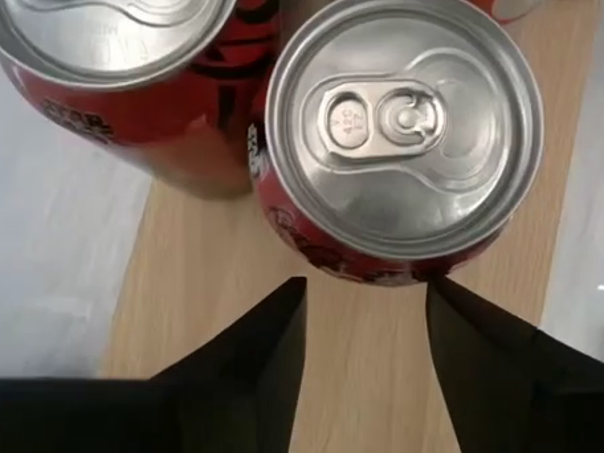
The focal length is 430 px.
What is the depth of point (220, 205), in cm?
19.8
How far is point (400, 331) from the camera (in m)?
0.198
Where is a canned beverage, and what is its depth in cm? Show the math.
Pixel: (396, 142)
Edges: (272, 80), (523, 194)
Apparent size = sqrt((523 - 272)^2 + (194 - 80)^2) = 276 px
Physical size ≈ 5.5 cm
Depth = focal length * physical size / apparent size = 430 * 5.5 / 276 = 8.6 cm
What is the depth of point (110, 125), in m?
0.086
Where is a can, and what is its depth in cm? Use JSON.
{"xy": [135, 54], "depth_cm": 7.9}
